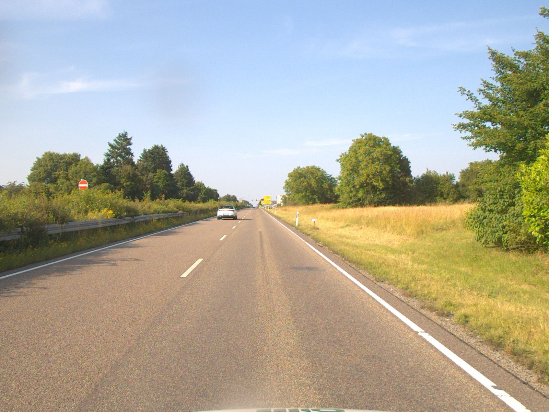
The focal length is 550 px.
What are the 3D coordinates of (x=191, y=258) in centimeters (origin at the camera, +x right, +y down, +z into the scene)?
(-235, 142, 1573)

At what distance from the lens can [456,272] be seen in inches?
554

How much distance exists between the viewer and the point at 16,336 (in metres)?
6.35

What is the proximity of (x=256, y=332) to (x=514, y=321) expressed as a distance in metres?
3.52

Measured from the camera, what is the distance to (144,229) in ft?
93.3

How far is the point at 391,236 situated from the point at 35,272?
18.4 meters

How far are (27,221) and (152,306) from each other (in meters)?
8.64

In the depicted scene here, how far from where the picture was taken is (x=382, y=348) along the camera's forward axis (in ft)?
19.8

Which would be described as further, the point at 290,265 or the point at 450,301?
the point at 290,265

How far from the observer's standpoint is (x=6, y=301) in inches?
341

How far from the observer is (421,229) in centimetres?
2460

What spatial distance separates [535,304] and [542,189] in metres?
5.64

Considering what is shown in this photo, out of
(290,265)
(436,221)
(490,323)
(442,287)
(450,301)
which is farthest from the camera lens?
(436,221)

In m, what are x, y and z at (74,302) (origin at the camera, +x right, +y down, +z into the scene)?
(-3.12, 1.43, 8.62)

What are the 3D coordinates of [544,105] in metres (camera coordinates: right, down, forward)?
(7.64, -2.72, 15.73)

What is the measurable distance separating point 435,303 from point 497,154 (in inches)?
373

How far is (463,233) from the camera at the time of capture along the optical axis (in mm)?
22839

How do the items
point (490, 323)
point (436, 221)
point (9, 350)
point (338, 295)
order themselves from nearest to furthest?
point (9, 350)
point (490, 323)
point (338, 295)
point (436, 221)

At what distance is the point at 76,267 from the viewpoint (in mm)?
13323

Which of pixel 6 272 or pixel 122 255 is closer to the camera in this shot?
pixel 6 272

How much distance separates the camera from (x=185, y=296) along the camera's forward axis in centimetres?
921

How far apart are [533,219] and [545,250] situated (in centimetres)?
181

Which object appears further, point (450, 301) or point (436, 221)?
point (436, 221)
